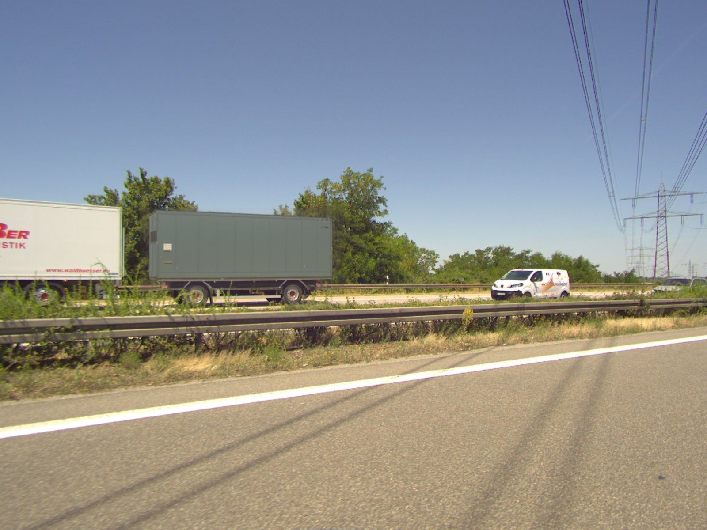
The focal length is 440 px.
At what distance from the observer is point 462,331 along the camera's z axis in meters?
10.5

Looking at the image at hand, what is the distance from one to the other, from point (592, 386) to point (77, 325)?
7.14 m

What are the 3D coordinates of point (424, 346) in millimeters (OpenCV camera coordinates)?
(1407, 1550, 8716)

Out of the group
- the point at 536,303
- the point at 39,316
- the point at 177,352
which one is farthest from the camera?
the point at 536,303

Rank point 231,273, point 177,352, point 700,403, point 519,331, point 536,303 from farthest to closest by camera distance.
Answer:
point 231,273 > point 536,303 > point 519,331 > point 177,352 > point 700,403

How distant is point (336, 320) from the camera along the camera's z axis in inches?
329

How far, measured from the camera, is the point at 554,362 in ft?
24.5

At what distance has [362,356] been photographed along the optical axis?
25.1 feet

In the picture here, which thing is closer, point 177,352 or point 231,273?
point 177,352

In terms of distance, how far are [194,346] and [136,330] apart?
38.8 inches

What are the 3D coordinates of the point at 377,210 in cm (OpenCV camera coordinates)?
(194, -436, 3617)

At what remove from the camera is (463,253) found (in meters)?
44.0

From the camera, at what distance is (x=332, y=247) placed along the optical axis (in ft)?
70.7

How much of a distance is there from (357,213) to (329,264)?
13929 millimetres

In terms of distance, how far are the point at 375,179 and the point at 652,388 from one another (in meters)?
31.8

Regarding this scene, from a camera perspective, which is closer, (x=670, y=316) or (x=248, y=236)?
(x=670, y=316)

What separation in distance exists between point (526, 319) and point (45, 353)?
434 inches

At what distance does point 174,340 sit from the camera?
6842 mm

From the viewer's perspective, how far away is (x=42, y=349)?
6.03m

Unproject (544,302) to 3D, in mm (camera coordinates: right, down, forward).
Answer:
(5124, 963, 11927)

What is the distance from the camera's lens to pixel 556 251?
49438 millimetres

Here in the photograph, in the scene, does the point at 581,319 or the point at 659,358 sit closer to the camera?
the point at 659,358

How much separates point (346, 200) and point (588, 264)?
109 feet
